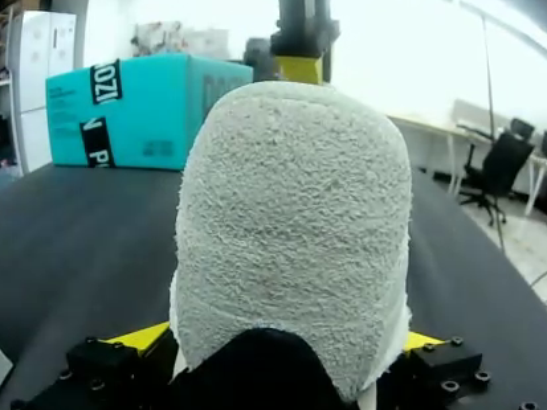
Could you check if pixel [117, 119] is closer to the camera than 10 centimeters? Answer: No
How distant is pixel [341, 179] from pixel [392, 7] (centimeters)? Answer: Approximately 349.6 centimeters
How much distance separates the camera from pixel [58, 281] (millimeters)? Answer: Approximately 149 millimeters
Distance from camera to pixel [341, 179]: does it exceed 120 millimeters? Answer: No
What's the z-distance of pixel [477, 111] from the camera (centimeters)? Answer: Approximately 267.9 centimeters
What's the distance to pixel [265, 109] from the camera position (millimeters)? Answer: Approximately 62 millimeters
